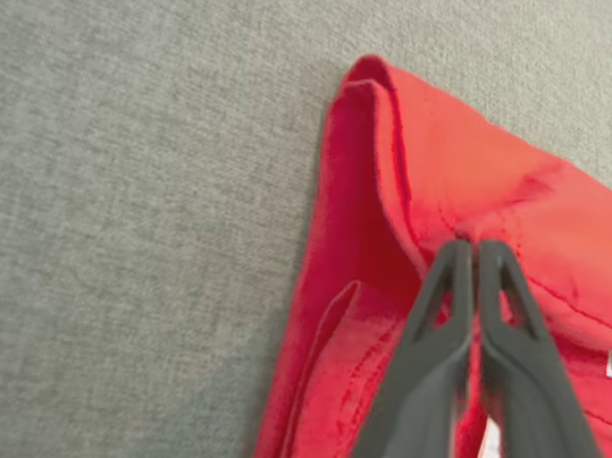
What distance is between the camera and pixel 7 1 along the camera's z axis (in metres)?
0.12

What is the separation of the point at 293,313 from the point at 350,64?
0.241 feet

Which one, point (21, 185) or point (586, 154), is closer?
point (21, 185)

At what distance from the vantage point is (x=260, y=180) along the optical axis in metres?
0.14

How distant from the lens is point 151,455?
123 mm

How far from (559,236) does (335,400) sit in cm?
9.4

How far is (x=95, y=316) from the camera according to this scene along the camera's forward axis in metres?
0.12

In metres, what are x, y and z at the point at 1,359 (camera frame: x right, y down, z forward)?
(-0.052, 0.023, 0.113)

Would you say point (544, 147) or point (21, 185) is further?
point (544, 147)

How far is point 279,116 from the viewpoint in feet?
0.48

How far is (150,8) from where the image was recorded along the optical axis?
13.6 cm

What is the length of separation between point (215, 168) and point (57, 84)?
1.33 inches

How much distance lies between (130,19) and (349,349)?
90 mm

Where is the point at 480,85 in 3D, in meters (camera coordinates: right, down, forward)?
(0.062, -0.052, 0.191)

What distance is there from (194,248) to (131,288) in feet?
0.05

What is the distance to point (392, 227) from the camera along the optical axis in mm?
141

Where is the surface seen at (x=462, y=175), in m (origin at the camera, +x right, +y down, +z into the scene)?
(0.047, -0.016, 0.162)

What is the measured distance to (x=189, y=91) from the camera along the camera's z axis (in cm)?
13.6

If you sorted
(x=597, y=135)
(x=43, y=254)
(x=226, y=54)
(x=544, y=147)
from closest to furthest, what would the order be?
(x=43, y=254) < (x=226, y=54) < (x=544, y=147) < (x=597, y=135)

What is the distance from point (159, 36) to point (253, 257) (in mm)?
54

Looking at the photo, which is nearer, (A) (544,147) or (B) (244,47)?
(B) (244,47)

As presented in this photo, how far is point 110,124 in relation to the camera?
0.13 m

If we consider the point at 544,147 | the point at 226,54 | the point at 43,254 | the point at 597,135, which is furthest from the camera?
the point at 597,135
